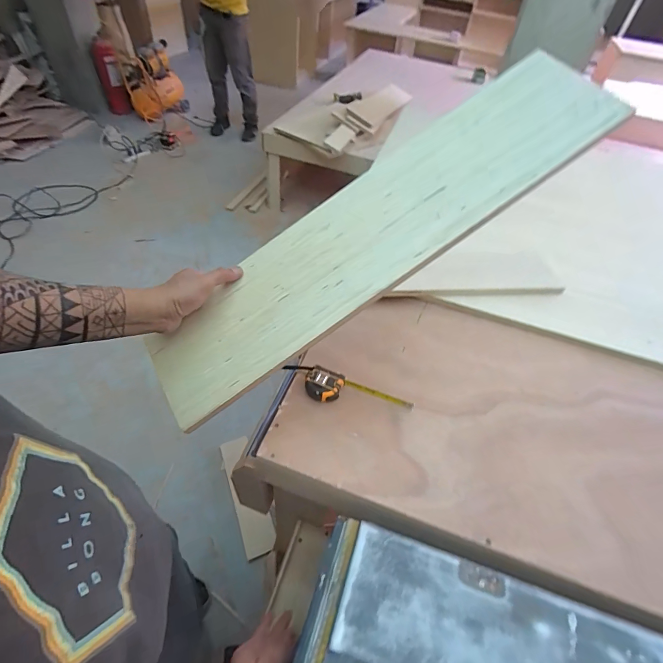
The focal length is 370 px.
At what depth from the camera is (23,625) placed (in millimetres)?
201

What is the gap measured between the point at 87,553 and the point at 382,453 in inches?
17.06

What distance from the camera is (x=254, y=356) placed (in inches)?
20.55

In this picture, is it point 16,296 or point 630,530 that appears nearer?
point 16,296

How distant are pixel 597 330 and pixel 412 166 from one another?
2.017ft

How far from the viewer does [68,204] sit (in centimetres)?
231.2

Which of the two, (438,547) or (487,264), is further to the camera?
(487,264)

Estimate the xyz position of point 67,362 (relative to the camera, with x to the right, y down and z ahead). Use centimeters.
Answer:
(-106.7, 12.6, 150.2)

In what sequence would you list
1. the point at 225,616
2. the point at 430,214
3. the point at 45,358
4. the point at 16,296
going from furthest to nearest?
1. the point at 45,358
2. the point at 225,616
3. the point at 430,214
4. the point at 16,296

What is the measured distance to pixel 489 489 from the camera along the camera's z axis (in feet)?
2.001

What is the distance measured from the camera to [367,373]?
2.388 ft

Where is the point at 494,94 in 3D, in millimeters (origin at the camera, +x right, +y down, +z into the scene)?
(243, -354, 556)

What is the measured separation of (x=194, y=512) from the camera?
4.306ft

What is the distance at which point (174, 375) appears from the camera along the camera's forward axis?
539 millimetres

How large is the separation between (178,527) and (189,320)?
1034 millimetres

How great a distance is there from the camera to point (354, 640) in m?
0.465

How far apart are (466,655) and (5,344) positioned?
2.137 feet

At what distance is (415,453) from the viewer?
2.061 ft

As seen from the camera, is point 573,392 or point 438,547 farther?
point 573,392

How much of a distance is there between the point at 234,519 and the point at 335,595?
907 mm

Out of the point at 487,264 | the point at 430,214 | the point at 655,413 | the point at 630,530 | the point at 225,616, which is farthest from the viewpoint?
the point at 225,616

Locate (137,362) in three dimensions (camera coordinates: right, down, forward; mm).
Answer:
(-822, 132, 1576)

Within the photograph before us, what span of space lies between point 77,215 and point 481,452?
2.617 m
